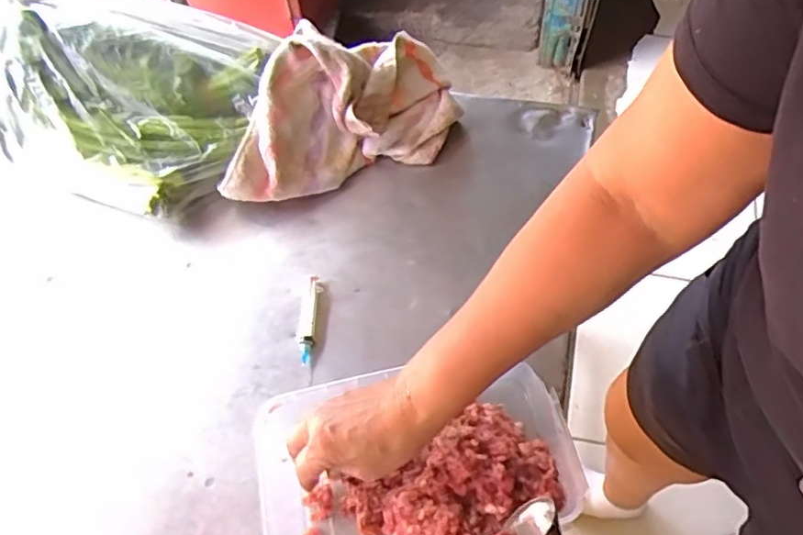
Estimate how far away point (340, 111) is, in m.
0.67
